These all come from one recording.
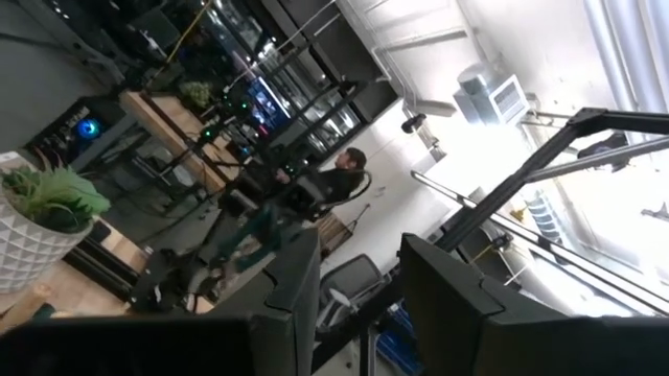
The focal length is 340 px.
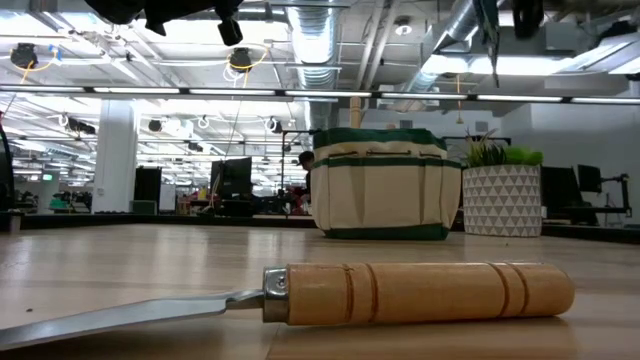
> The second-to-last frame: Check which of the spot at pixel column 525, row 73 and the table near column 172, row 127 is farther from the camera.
spot at pixel column 525, row 73
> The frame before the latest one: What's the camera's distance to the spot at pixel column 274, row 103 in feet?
11.7
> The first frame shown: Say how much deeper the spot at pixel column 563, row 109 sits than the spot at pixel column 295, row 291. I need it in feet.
9.7
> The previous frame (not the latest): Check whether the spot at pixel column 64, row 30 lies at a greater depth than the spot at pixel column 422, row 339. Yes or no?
yes
